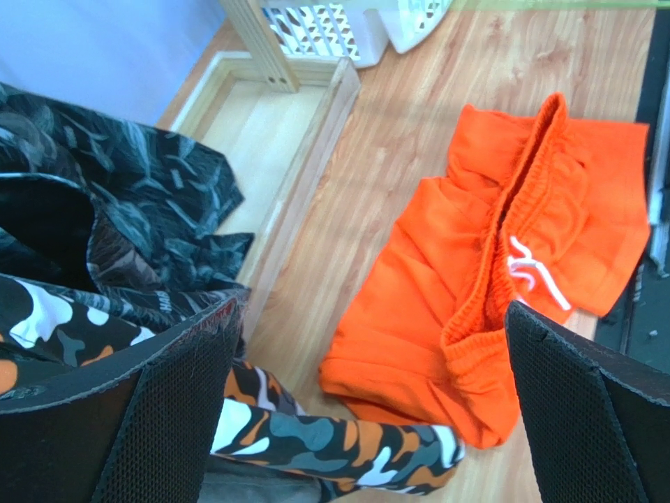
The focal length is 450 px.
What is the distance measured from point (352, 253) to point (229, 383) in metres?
0.266

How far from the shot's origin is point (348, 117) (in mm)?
654

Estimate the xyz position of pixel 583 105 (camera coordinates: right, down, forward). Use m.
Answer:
(0.311, -0.183, 0.539)

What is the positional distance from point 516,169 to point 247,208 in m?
0.356

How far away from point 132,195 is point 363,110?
0.336 m

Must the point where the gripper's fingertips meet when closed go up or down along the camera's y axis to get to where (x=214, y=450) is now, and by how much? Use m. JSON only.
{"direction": "down", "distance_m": 0.080}

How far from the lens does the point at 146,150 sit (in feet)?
2.085

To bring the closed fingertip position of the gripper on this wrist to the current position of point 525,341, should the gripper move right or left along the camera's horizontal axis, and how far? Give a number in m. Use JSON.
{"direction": "right", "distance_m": 0.043}

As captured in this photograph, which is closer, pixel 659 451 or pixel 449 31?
pixel 659 451

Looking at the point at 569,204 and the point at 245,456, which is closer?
the point at 245,456

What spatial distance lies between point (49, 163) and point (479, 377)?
0.422 m

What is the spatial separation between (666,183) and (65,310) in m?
0.553

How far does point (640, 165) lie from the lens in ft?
1.575

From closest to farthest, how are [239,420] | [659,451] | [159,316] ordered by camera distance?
[659,451]
[239,420]
[159,316]

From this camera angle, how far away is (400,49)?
0.649 metres

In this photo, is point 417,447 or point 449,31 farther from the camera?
point 449,31

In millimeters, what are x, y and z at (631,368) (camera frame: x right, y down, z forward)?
(61, 24, 88)

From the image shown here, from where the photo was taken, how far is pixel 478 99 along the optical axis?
595 millimetres

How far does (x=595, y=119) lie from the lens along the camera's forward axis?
521 millimetres

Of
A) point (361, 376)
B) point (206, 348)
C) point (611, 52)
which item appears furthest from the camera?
point (611, 52)

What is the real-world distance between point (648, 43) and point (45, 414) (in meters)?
0.719

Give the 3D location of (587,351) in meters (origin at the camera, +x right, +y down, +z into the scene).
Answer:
(0.056, 0.022, 0.096)

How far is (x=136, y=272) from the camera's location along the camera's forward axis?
1.154 ft

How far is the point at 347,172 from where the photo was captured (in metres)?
0.612

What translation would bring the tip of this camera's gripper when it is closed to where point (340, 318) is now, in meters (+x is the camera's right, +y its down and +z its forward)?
(-0.005, 0.056, 0.373)

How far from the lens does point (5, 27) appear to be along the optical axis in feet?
1.928

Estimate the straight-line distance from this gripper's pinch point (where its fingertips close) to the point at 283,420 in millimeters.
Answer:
128
